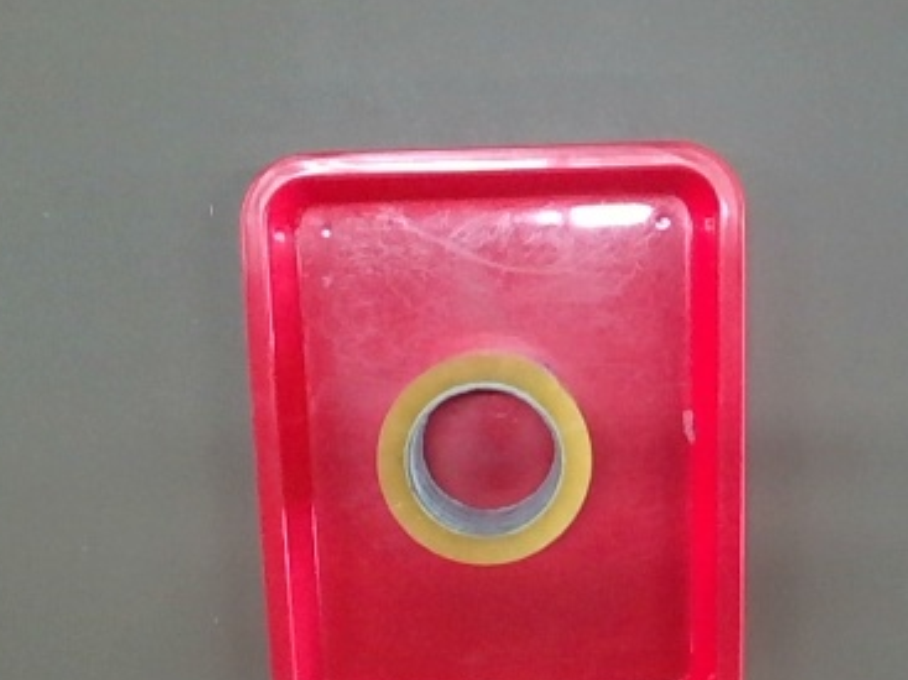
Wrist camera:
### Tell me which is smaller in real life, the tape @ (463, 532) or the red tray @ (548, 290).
The tape

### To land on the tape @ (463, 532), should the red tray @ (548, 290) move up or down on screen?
Down

